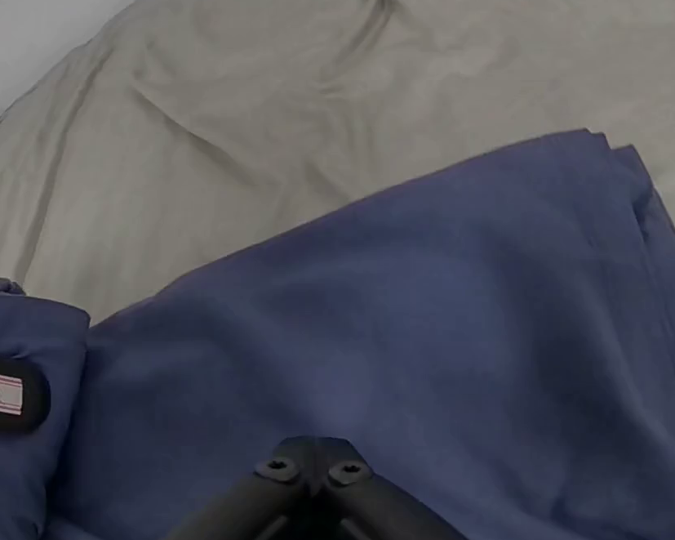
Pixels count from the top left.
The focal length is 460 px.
Determine whether point 343,512 is positioned at a distance of less than 3.9cm from the camera.
nope
Tell me if point 300,211 is nearer to the camera than 52cm.
yep
If I drew a straight line from point 300,211 to point 563,220, how long would it be in cm?
14.0cm
What is the distance between the camera and point 472,480 in cm?
12.6cm
Who's closer to the camera, point 563,220 or point 182,60?
point 563,220
Is it point 670,132 or point 618,402 that's closer to the camera?
point 618,402
Distance, point 472,480 to point 618,402 in cm?
4.8cm
Point 343,512 is how far from point 670,132 in cm?
19.7cm
